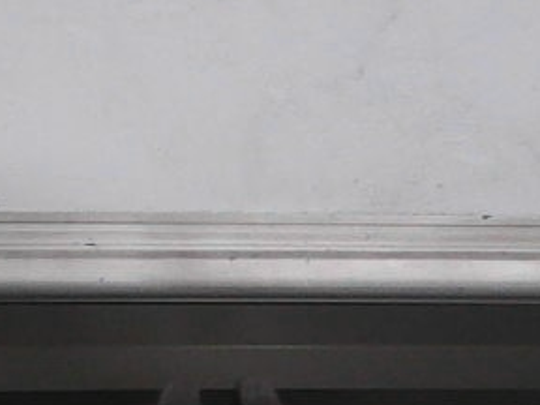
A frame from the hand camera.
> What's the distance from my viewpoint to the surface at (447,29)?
Around 22.7 cm.
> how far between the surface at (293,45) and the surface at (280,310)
Around 6.3 cm.
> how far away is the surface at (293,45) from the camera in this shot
Around 22.2 cm.
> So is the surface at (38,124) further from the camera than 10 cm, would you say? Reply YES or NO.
YES.
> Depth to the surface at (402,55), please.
Around 22.5 cm.
